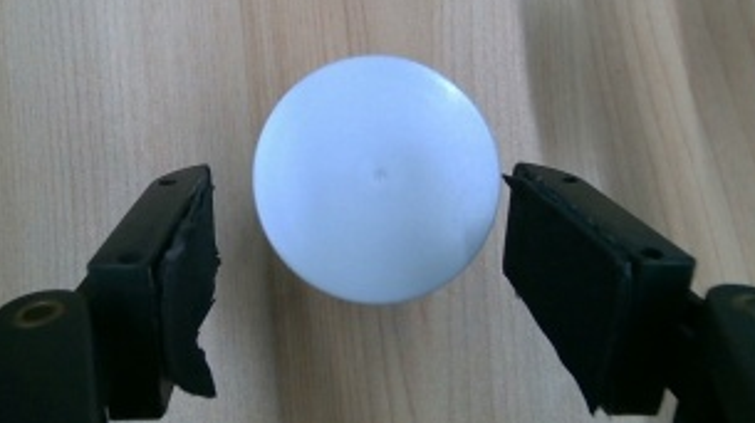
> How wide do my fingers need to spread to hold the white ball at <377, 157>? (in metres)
approximately 0.040 m
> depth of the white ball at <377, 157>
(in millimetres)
approximately 88 mm
